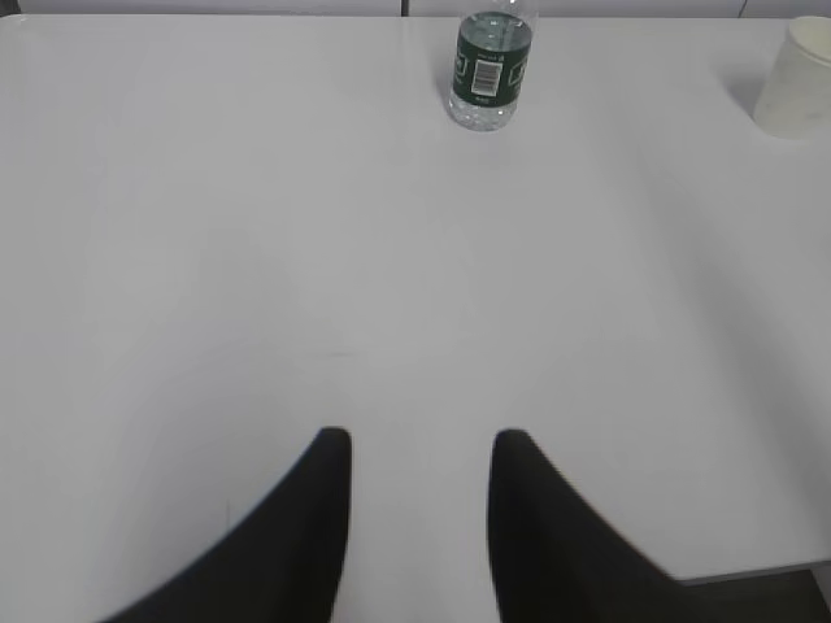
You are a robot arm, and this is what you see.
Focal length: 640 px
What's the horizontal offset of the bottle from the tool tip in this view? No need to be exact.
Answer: right: 56mm
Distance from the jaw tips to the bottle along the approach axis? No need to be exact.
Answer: 436mm
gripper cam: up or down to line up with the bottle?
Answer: up
